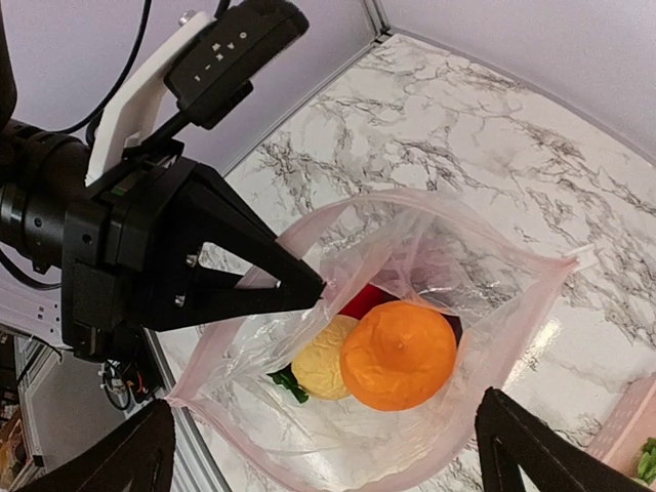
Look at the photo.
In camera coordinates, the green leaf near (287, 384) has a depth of 28cm.
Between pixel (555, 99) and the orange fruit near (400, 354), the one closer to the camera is the orange fruit near (400, 354).
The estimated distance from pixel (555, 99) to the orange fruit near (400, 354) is 46cm.
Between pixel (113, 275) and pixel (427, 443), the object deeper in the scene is pixel (427, 443).
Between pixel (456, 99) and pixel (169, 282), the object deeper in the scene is pixel (456, 99).
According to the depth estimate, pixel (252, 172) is 60cm from the camera.
